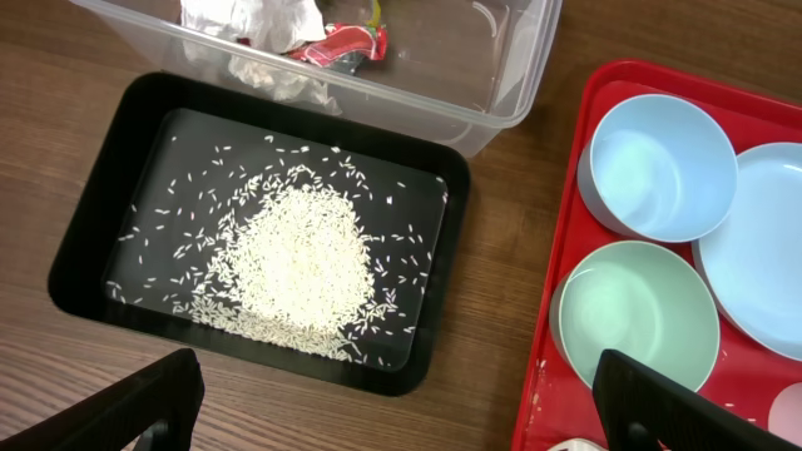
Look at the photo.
How much farther forward along the gripper's pointing direction is the bowl at column 658, row 168 than the fingertips (cm)?

28 centimeters

Compute the distance along the gripper's forward axis from the finger tips to the red tray at column 753, row 373. [cm]

18 centimeters

how much do we shift the wrist sideways to center the fingers on the bowl at column 658, row 168
[cm]

right 23 centimeters

Does the red tray at column 753, row 373 lie left or right of the jaws?

right

Vertically, in the tool's frame, how far is it from the tool tip's line to the red tray at column 753, row 373 (cm)?

down 19 centimeters

